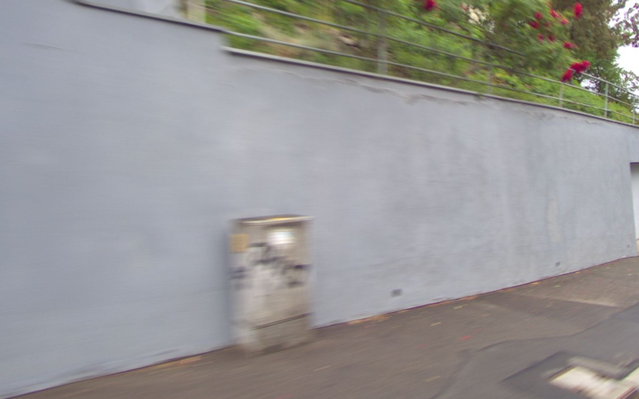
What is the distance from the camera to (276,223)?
4000 millimetres

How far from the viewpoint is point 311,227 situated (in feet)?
15.4

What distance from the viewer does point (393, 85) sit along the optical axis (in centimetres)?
554

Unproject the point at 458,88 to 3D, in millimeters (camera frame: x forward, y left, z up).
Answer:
(6386, -1912, 1473)

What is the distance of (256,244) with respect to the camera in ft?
12.8

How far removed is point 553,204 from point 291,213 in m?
5.40

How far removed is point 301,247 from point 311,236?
54 cm

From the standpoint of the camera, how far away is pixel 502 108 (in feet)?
22.9

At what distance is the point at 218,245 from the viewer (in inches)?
163

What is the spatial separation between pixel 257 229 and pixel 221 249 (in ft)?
1.45

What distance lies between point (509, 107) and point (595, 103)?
15.4 feet

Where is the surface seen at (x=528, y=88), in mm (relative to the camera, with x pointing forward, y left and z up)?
(8964, -4089, 2090)

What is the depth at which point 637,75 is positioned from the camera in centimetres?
1562

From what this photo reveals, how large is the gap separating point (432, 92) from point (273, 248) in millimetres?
3296

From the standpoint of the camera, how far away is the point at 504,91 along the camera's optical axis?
7952 mm

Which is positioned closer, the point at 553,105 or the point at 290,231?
the point at 290,231

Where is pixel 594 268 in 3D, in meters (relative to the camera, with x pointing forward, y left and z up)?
(8.39, -5.05, -1.22)

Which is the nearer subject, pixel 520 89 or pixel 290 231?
pixel 290 231

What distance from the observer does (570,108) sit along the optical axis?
8473 mm

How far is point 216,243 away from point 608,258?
8.42 meters
